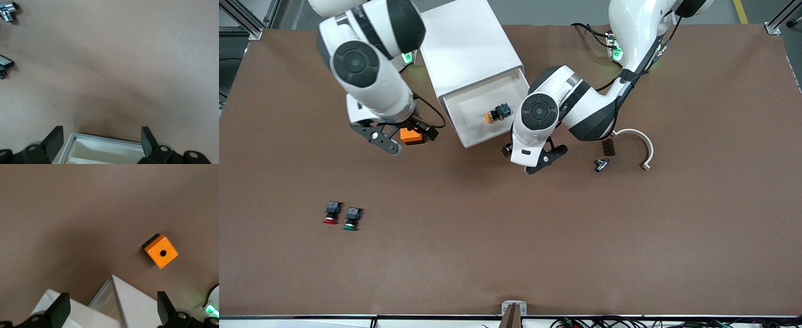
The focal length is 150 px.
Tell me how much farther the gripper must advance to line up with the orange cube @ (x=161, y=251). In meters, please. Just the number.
0.305
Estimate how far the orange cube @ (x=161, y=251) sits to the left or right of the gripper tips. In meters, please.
0.134 right
